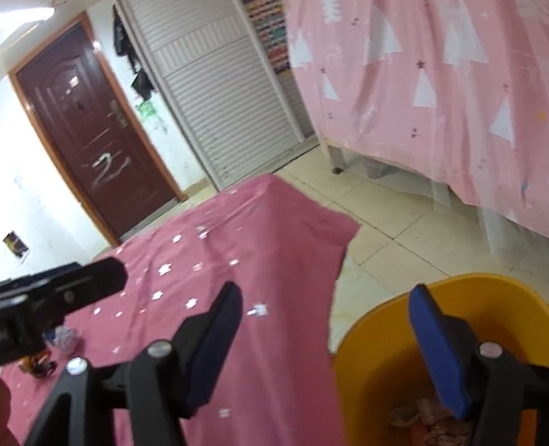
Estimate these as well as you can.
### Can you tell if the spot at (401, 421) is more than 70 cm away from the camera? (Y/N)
N.

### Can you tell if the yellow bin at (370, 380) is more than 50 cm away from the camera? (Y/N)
N.

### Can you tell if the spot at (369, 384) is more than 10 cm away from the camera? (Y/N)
Y.

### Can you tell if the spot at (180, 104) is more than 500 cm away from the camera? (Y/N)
N.

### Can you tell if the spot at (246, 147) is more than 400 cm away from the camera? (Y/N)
N.

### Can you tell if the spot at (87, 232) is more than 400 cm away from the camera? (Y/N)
N.

